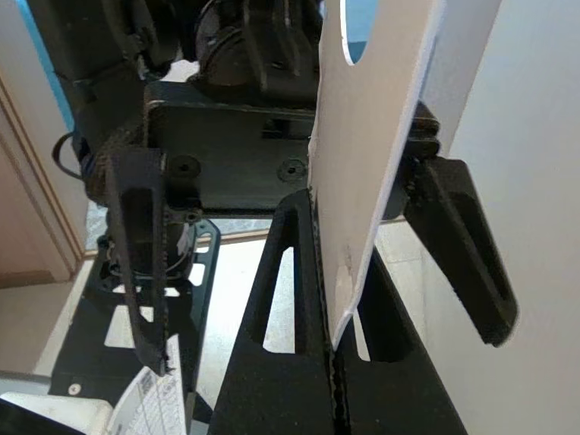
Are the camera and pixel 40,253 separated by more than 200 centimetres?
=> No.
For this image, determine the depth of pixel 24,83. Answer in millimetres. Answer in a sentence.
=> From where the picture was taken, pixel 24,83 is about 943 millimetres away.
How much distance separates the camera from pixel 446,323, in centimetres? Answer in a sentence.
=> The camera is separated from pixel 446,323 by 98 centimetres.
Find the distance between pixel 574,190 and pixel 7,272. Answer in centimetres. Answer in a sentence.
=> The direct distance between pixel 574,190 and pixel 7,272 works out to 115 centimetres.
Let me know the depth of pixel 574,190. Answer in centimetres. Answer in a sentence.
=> Measured from the camera, pixel 574,190 is 54 centimetres away.
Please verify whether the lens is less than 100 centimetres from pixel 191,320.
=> Yes.
